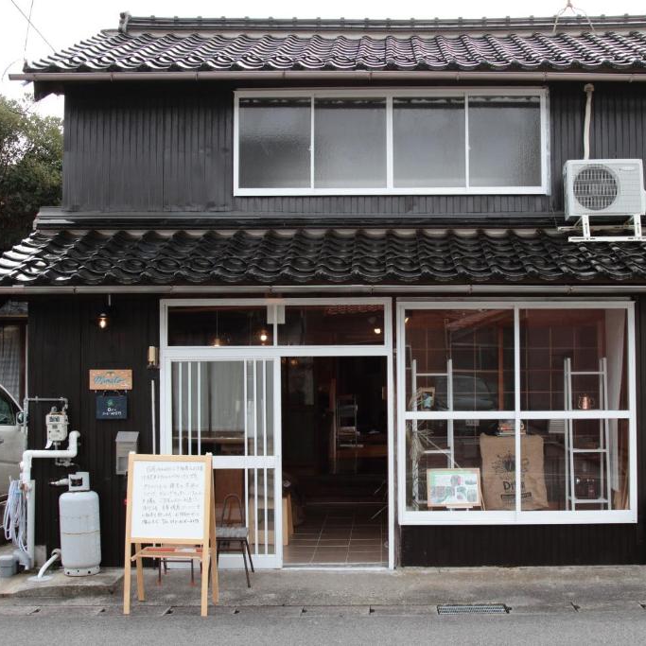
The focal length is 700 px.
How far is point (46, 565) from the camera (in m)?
7.381
